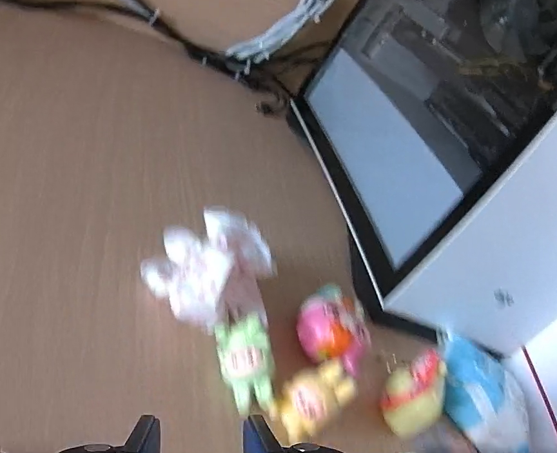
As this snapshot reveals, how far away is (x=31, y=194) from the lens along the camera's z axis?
11.26 inches

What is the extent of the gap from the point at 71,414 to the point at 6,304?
0.231ft

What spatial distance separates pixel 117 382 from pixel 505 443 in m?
0.31

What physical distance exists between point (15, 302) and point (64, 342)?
3.6 cm

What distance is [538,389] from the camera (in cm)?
37.8

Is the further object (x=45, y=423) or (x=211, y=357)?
(x=211, y=357)

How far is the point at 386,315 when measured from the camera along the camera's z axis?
382 mm

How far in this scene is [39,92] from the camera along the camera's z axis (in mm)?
377

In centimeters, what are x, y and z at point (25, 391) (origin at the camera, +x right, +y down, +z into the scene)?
(-11.8, 7.4, 19.2)

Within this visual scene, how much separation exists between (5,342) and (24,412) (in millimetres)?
39

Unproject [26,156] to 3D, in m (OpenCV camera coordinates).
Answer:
(-0.177, -0.057, 0.311)

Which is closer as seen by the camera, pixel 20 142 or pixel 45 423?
pixel 45 423

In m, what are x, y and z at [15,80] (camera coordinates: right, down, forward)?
(-0.228, -0.143, 0.374)

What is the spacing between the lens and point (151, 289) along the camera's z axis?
0.899ft

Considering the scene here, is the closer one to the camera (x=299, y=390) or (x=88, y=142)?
(x=299, y=390)

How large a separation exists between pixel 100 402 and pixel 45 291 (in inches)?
2.82

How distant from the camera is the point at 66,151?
33.8 cm

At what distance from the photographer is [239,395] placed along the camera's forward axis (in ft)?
0.81

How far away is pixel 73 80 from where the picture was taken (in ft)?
1.37

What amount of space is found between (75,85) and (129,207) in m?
0.17

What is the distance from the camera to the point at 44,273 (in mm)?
246
